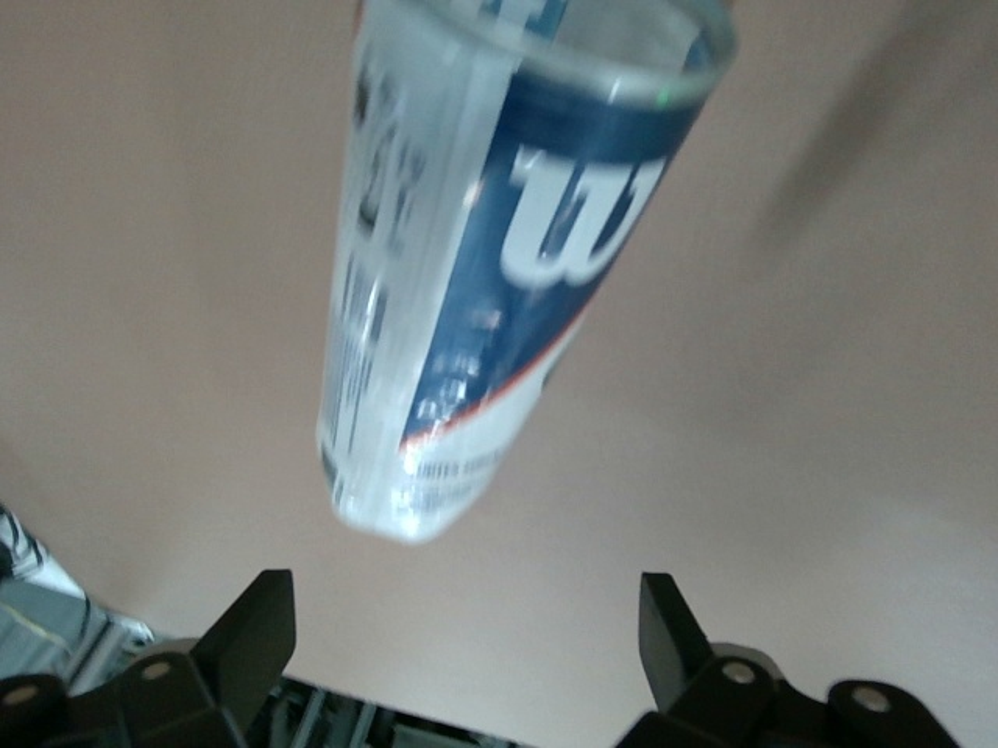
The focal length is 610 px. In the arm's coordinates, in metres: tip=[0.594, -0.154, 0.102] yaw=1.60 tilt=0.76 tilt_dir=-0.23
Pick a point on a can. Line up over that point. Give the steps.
Can: pixel (518, 128)
Going straight down, the gripper lands at: (508, 457)
Offset right in the image ~ 0.007 m
Offset up in the image ~ 0.119 m
Image right, in the arm's axes = (cos(yaw), sin(yaw)) = (cos(1.60), sin(1.60)) = (-0.029, 1.000)
Image up, in the arm's axes = (-sin(yaw), cos(yaw)) = (-1.000, -0.029)
Move = offset right * image right + offset up * image up = 0.007 * (-0.029, 1.000) + 0.119 * (-1.000, -0.029) = (-0.119, 0.004) m
New position = tip + move = (0.594, -0.154) + (-0.119, 0.004) = (0.475, -0.150) m
Distance to move = sqrt((-0.119)**2 + 0.004**2) = 0.119 m
Lined up to begin with (within 0.02 m)? 0.119 >= 0.02, so no
